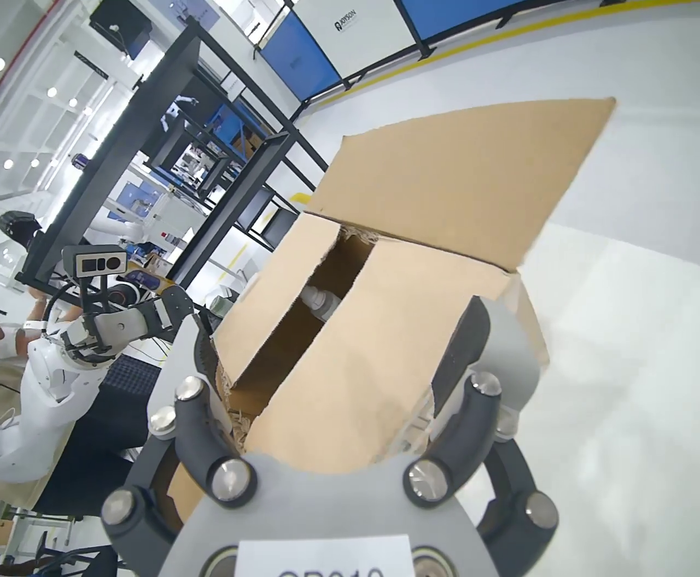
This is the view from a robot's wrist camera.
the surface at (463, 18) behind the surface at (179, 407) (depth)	175.1 cm.
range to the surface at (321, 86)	339.2 cm.
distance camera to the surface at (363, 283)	21.2 cm.
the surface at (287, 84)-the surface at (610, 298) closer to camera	The surface at (610, 298).
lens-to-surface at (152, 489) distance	6.7 cm.
